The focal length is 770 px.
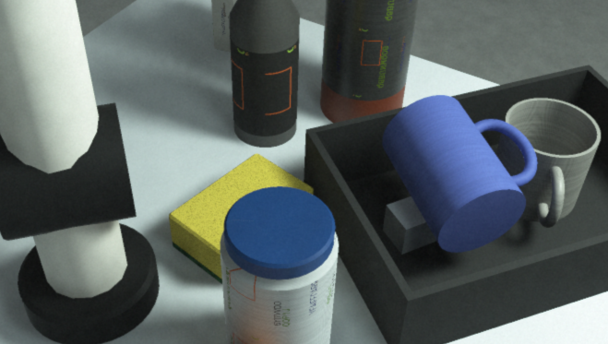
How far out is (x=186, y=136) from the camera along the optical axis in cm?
78.1

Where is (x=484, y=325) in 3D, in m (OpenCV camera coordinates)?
(0.144, 0.122, 0.610)

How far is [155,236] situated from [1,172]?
0.209 m

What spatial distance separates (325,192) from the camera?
2.189 ft

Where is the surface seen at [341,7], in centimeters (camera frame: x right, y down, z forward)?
(3.5, -15.1, 70.9)

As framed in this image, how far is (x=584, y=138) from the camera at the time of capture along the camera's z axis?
70.2cm

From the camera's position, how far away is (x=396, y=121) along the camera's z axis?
64.6cm

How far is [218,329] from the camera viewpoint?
2.003ft

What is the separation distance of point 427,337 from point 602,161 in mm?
301

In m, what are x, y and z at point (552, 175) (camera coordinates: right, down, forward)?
(0.209, 0.003, 0.651)

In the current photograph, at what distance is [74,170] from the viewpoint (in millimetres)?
500

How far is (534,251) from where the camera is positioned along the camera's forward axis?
2.223 feet

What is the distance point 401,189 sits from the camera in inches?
28.73

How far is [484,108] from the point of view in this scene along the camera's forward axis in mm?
738

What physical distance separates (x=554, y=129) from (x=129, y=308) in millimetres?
420
